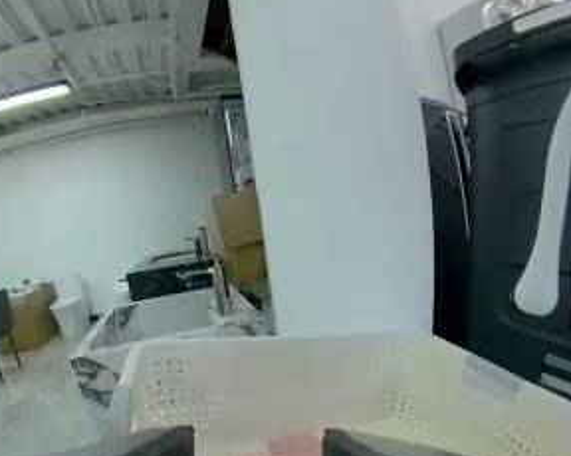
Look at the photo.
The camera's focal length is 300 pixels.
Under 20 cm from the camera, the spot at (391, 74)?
No
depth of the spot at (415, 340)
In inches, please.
About 14.2 in
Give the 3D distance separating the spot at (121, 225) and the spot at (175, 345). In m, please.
About 3.740 m
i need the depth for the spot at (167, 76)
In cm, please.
About 323.1 cm
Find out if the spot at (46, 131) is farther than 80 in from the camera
Yes
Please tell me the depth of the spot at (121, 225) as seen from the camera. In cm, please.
About 347.0 cm
